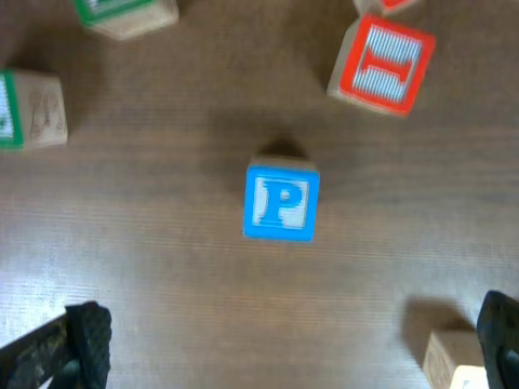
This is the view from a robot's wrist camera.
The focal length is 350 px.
### Grasp planning: width of the blue-faced block @ 281,190? [cm]
~3.0 cm

### Give me the depth of the blue-faced block @ 281,190. [cm]
~14.7 cm

### Give me the direct distance from the blue-faced block @ 281,190 to the wooden-sided block @ 123,19. [cm]
~9.0 cm

